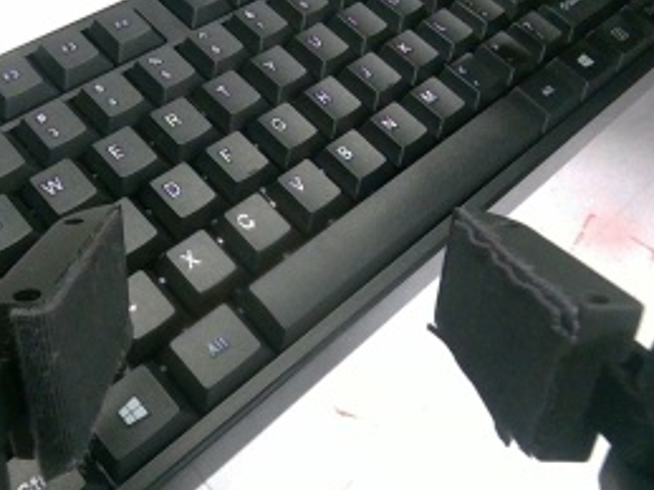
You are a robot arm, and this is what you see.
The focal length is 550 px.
Prompt: Would you mind estimating how wide the space bar is?
Response: 16 mm.

Prompt: How far does the keyboard seen at <286, 125> sit from the space bar seen at <319, 276>?
(A) 69 mm
(B) 139 mm
(C) 98 mm
(D) 48 mm
Response: (D) 48 mm

